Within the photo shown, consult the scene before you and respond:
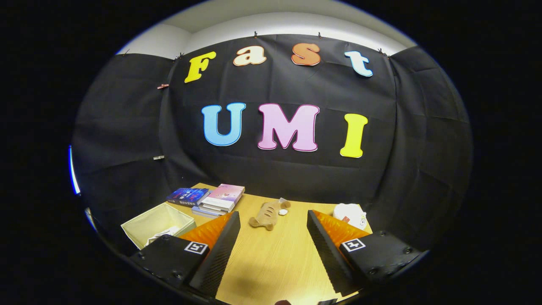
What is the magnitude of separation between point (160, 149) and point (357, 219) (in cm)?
147.8

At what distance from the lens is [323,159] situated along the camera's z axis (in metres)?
0.797

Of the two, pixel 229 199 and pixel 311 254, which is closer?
pixel 311 254

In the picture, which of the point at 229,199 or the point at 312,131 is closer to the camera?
the point at 229,199

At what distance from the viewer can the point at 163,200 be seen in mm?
853

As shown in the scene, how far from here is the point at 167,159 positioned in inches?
37.91

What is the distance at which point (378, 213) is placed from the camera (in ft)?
2.437

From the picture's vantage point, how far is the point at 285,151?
2.694 ft

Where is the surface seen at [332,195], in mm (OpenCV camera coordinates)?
(382, 292, 845)

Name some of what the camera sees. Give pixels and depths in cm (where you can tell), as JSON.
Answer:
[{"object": "bare wooden table", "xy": [271, 259], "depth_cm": 35.8}, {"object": "cream fabric storage box", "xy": [158, 223]}]

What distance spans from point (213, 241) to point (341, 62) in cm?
104.9

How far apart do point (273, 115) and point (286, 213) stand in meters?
0.623

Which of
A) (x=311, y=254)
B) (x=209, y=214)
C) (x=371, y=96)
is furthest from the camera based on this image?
(x=371, y=96)

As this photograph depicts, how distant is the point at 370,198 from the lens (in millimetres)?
811

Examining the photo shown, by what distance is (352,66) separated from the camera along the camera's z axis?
0.598 metres

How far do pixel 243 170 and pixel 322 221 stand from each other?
83.2cm

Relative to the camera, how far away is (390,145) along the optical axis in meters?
0.695

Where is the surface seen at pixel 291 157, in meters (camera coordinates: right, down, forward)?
(0.096, -0.004, 0.824)
